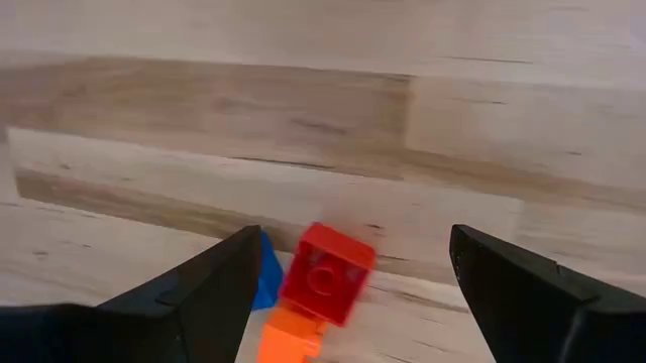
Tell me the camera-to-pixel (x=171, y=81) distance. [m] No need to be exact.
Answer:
About 0.16 m.
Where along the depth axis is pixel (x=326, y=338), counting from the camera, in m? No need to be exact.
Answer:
The depth is 0.17 m.
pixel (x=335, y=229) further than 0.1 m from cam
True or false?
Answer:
True
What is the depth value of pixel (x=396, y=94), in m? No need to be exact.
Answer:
Pixel (x=396, y=94) sits about 0.14 m away.
